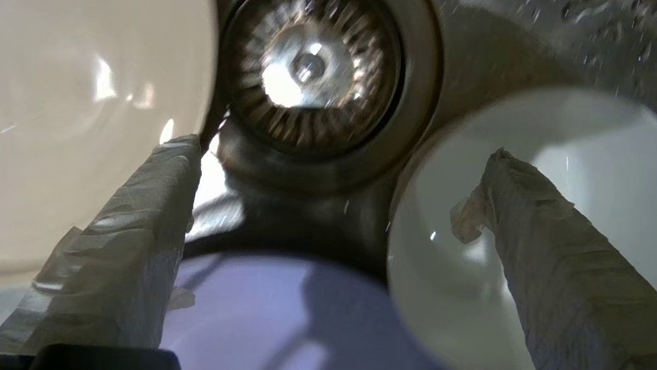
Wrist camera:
* **d(the drain strainer at 311,66, the small white bowl at 619,181):** 15.1 centimeters
* **the small white bowl at 619,181 z distance from camera:** 19.7 centimeters
* **the drain strainer at 311,66 distance to camera:** 19.3 centimeters
